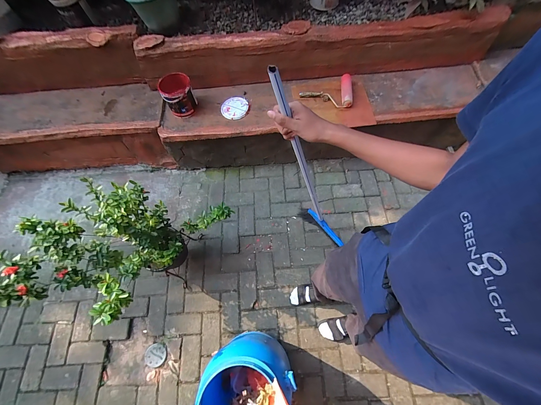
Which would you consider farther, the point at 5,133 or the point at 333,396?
the point at 5,133

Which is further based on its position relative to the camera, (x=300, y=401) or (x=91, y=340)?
(x=91, y=340)

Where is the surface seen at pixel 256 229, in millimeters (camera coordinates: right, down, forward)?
(-95, 180, 1576)

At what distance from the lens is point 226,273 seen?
1.458 metres

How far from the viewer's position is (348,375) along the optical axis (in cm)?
123.9

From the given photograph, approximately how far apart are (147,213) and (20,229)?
15.99 inches

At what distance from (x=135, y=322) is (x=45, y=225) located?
2.724ft

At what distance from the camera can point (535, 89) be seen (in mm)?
188

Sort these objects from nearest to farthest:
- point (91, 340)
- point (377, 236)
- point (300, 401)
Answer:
1. point (377, 236)
2. point (300, 401)
3. point (91, 340)

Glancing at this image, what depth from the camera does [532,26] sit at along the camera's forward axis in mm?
1394

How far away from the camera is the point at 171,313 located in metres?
1.387

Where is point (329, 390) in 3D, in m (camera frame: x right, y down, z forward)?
(0.300, 0.956, 1.212)

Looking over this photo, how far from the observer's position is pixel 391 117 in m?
1.430

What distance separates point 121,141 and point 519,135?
1.888 metres

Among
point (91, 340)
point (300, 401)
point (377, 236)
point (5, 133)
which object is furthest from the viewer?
point (5, 133)

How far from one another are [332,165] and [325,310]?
38.79 inches

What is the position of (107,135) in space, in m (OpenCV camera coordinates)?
(-1.059, -0.433, 1.550)

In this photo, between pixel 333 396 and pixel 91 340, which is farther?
pixel 91 340

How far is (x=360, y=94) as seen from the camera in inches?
60.33

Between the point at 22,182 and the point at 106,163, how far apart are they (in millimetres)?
650

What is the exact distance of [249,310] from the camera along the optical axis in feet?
4.519

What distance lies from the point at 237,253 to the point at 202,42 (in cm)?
126.8

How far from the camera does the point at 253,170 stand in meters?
1.815
